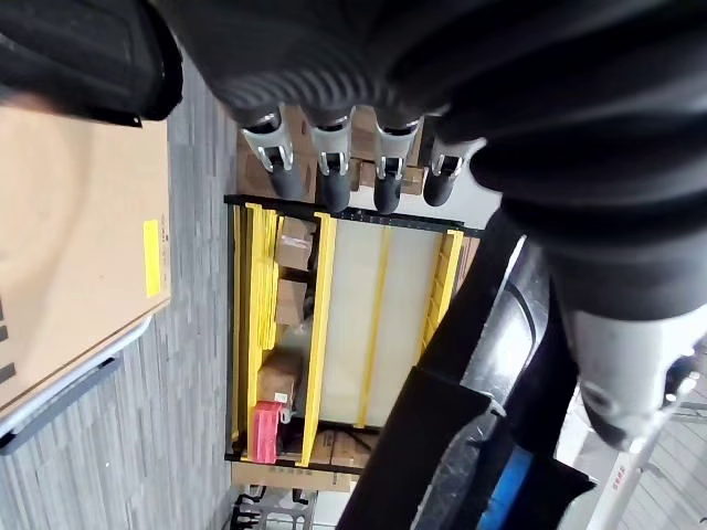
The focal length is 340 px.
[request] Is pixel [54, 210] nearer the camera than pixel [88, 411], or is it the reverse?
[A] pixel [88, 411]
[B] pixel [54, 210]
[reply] B
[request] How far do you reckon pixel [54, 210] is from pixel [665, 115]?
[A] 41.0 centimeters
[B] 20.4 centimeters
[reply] A
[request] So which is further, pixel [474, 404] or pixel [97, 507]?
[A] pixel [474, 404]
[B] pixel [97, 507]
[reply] B
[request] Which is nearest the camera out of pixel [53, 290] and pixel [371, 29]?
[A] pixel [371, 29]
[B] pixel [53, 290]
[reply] A
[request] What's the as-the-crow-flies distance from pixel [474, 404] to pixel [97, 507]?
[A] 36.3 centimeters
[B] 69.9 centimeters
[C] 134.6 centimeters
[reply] C
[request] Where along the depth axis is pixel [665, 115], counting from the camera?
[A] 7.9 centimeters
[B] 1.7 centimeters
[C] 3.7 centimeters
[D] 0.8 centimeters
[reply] A
